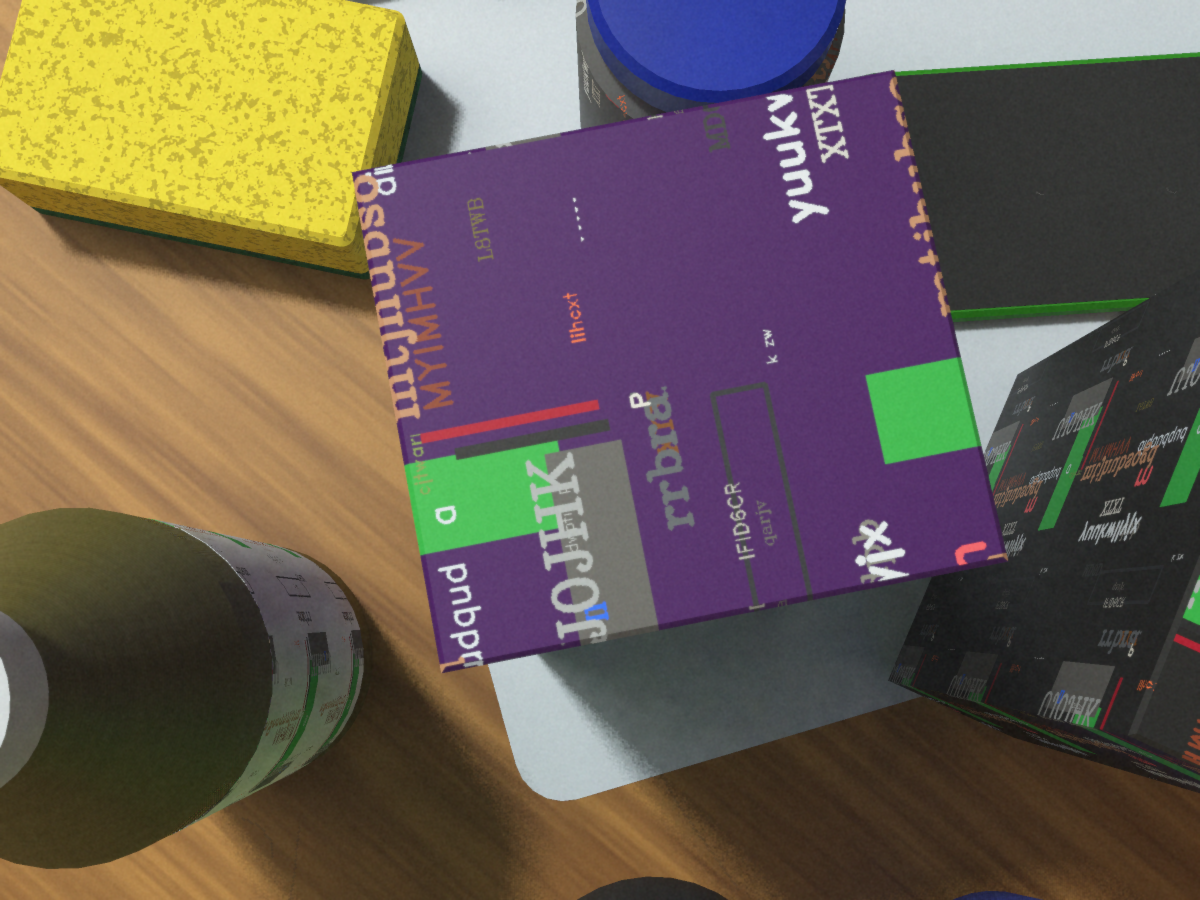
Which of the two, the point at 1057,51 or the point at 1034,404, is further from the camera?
the point at 1057,51

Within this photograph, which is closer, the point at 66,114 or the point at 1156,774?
the point at 1156,774

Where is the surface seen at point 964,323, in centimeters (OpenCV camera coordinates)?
(10.4, -3.6, 38.5)

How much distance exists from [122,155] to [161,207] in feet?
0.056

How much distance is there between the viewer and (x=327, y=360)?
1.262ft

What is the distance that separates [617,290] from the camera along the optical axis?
7.14 inches

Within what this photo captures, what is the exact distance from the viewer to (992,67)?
387 mm

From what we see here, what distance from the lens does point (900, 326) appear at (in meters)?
0.181

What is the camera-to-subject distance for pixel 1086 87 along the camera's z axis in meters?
0.385

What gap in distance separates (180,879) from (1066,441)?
258 millimetres

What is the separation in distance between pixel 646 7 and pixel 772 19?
2.8cm

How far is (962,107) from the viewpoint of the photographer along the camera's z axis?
38.5 cm

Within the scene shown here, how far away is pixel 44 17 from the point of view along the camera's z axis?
357 millimetres

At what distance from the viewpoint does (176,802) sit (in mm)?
234

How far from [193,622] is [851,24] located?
0.877ft

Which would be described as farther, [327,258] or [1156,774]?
[327,258]

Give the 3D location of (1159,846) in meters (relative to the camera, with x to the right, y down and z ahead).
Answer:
(0.153, 0.108, 0.368)
